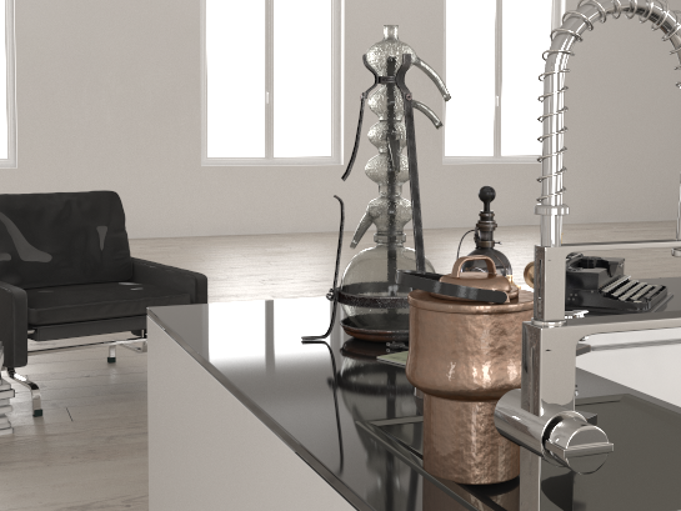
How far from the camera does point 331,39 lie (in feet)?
44.6

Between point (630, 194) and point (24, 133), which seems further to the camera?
point (630, 194)

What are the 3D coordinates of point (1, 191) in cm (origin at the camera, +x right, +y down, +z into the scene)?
(-373, -71, 1237)

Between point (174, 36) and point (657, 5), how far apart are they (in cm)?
1221

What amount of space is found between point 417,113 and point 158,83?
3.29 metres

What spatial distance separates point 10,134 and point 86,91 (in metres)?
0.95

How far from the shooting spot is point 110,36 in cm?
1256

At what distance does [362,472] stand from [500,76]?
13.4m

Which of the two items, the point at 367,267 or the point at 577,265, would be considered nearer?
the point at 367,267

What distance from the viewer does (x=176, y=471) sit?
2.43 m

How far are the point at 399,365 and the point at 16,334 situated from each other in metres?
3.31

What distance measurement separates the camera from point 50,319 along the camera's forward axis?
5.06m

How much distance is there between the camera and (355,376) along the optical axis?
1.98m

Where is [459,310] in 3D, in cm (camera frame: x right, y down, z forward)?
(14, 7, 134)

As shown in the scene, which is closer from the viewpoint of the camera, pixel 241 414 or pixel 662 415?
pixel 662 415

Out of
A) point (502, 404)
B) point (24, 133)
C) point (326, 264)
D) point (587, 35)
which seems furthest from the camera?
point (587, 35)

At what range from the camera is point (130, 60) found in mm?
12662

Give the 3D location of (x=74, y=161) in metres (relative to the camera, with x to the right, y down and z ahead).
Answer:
(-3.00, -1.06, 12.59)

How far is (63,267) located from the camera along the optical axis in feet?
19.0

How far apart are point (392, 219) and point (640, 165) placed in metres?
13.5

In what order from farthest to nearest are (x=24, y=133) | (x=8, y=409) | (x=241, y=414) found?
(x=24, y=133)
(x=8, y=409)
(x=241, y=414)

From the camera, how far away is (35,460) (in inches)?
176

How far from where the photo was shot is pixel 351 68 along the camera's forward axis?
1356cm
